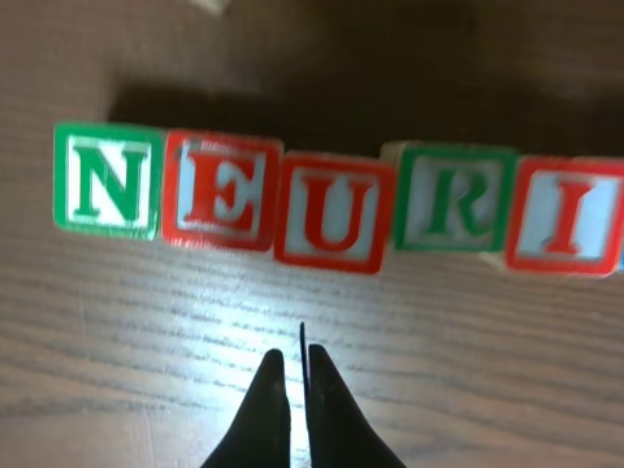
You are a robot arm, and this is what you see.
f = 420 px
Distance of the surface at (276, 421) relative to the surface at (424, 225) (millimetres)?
It's about 67 millimetres.
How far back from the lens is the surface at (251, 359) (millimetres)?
Estimated at 153 millimetres.
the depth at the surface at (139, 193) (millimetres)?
109 millimetres or so.
